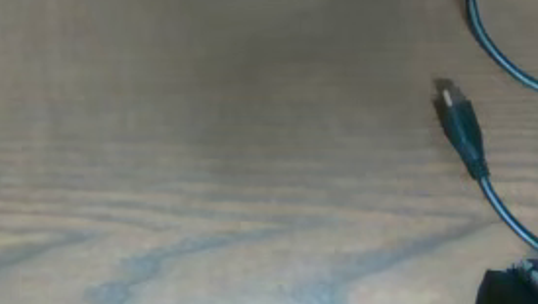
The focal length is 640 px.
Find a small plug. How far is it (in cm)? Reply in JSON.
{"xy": [454, 110], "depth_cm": 35.3}
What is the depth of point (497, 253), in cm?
33.5
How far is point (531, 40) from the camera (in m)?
0.368
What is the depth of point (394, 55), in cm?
37.1
